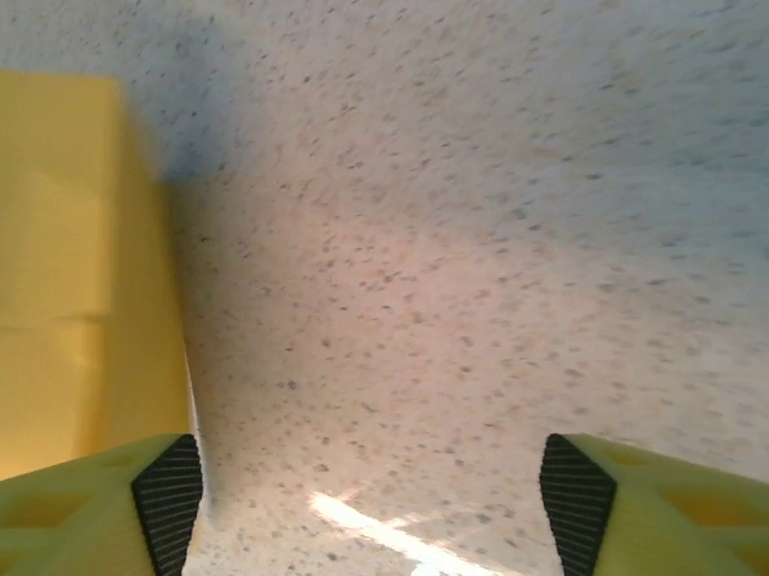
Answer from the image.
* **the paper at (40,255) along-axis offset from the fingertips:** 3.6 in
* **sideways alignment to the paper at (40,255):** left by 4.6 in
